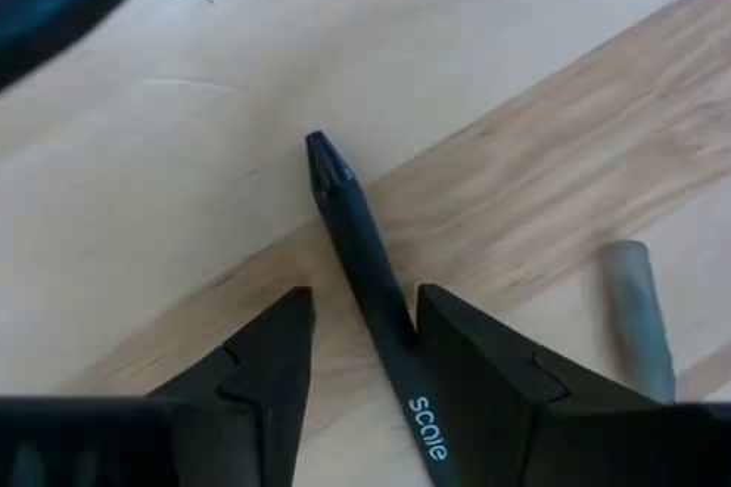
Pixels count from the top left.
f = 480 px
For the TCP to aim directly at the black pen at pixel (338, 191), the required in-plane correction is 0.7 centimetres left and 2.8 centimetres up.
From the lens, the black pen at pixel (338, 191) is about 10.1 centimetres away.
